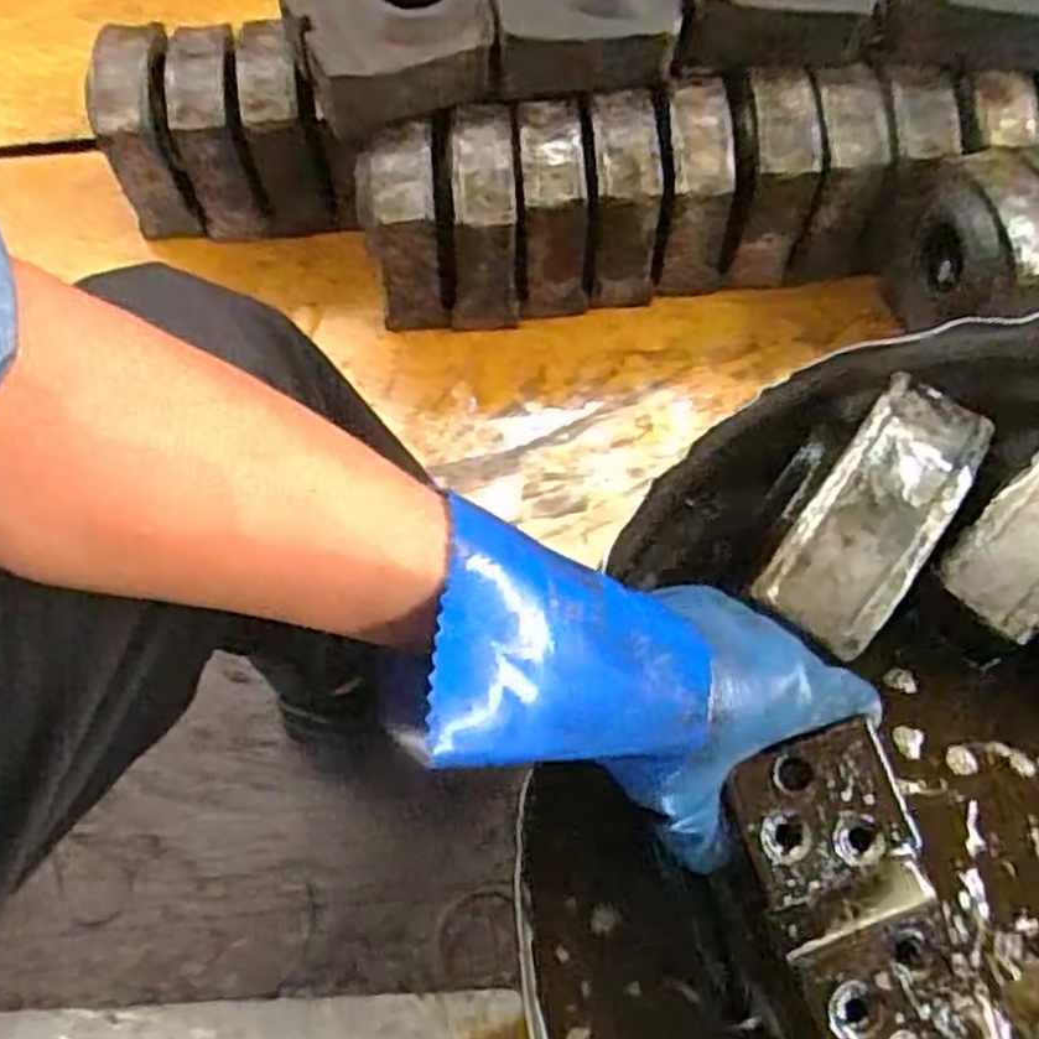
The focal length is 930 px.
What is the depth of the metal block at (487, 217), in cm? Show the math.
Edges: (482, 107), (486, 329)
Physical span ≈ 24.0 cm
Apparent span = sqrt((486 - 482)^2 + (329 - 107)^2) = 222 px
Depth = focal length * physical span / apparent span = 930 * 24.0 / 222 = 100.5 cm
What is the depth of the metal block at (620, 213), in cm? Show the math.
Edges: (625, 92), (629, 306)
Physical span ≈ 23.1 cm
Apparent span = sqrt((629 - 625)^2 + (306 - 92)^2) = 214 px
Depth = focal length * physical span / apparent span = 930 * 23.1 / 214 = 100.4 cm
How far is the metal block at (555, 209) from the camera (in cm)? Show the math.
Edges: (550, 102), (557, 317)
Physical span ≈ 22.9 cm
Apparent span = sqrt((557 - 550)^2 + (317 - 102)^2) = 215 px
Depth = focal length * physical span / apparent span = 930 * 22.9 / 215 = 99.1 cm
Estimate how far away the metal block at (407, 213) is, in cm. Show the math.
Edges: (391, 131), (408, 331)
Physical span ≈ 21.4 cm
Apparent span = sqrt((408 - 391)^2 + (331 - 131)^2) = 201 px
Depth = focal length * physical span / apparent span = 930 * 21.4 / 201 = 99.0 cm
